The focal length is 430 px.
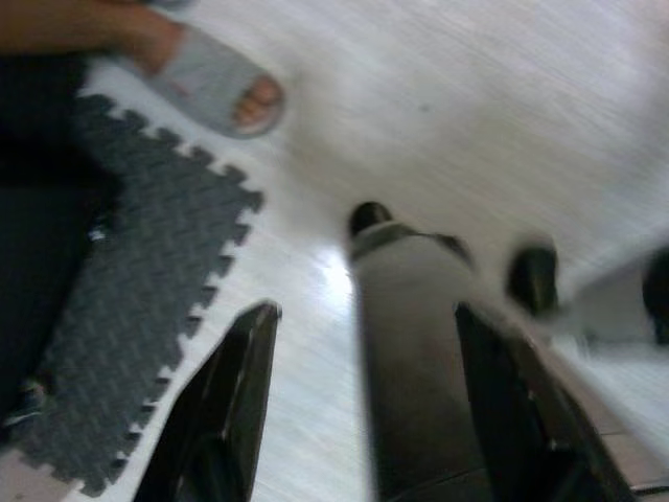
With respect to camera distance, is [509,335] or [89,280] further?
[89,280]

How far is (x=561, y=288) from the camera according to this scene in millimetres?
615

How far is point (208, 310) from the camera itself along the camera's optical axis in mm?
584

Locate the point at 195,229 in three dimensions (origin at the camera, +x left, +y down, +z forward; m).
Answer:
(0.190, -0.025, 0.569)

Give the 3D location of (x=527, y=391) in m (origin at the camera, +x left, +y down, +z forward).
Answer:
(-0.035, 0.026, 0.078)

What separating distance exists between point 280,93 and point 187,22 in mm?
145

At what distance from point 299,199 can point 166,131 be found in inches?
7.54

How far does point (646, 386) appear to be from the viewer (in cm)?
62.6

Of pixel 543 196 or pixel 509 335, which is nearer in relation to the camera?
pixel 509 335

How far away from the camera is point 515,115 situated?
575 millimetres

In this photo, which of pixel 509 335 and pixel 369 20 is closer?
pixel 509 335

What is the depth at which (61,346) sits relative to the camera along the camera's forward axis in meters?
0.574

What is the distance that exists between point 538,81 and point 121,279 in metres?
0.618

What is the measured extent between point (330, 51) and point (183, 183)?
0.256 meters

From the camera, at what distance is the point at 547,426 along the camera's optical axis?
7.3cm

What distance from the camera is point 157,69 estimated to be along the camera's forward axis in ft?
1.671

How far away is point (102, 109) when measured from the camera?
0.542 metres

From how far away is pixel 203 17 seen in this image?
20.98 inches

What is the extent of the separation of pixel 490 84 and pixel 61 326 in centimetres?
65.9

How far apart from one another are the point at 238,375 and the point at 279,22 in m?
0.557

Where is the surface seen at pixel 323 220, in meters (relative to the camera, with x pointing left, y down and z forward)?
(0.021, -0.039, 0.581)
